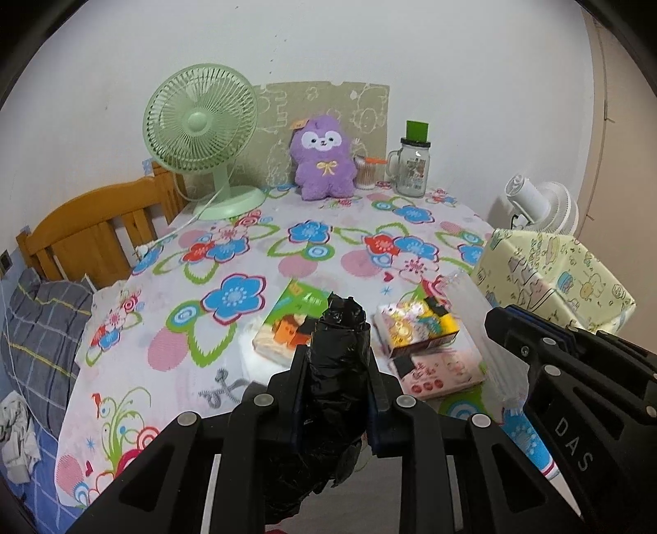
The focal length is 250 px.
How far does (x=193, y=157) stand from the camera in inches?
14.13

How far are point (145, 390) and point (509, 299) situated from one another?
0.370m

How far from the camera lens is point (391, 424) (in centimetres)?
7.2

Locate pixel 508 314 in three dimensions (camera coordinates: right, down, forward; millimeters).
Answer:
(91, 14, 106)

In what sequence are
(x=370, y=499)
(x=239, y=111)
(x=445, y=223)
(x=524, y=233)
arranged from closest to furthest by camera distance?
(x=370, y=499) < (x=524, y=233) < (x=239, y=111) < (x=445, y=223)

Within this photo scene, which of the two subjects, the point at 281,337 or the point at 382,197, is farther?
the point at 382,197

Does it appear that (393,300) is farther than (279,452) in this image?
Yes

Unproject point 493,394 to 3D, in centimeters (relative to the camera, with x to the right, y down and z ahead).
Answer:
(15.3, 10.1, 18.7)

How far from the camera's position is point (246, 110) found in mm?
347

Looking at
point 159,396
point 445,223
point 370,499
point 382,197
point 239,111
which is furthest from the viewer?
point 382,197

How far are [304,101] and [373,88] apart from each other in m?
0.185

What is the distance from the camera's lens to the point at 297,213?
47.9 cm

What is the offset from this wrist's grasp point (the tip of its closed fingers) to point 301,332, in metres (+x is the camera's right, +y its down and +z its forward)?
(-0.024, 0.001, 0.066)

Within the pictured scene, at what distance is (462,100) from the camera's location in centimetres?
51.8

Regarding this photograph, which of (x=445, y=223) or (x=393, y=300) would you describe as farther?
(x=445, y=223)

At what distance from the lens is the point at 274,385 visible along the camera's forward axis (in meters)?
0.092

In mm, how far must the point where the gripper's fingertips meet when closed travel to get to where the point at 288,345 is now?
67

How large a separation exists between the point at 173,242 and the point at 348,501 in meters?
0.477

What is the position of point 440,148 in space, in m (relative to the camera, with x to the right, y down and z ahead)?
(0.326, -0.412, 0.622)

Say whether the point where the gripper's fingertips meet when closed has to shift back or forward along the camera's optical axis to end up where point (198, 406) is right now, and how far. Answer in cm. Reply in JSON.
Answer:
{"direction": "forward", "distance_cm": 5.4}

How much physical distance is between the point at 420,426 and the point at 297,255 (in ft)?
1.059

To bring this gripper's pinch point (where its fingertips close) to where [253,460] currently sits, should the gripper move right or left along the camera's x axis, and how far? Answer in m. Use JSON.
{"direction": "left", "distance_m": 0.019}

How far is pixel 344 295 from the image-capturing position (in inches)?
11.70

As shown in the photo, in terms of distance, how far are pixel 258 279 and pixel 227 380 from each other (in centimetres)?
14.9

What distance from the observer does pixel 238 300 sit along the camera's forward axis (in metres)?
0.291

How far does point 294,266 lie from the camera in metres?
0.342

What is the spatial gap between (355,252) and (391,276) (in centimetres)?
7.3
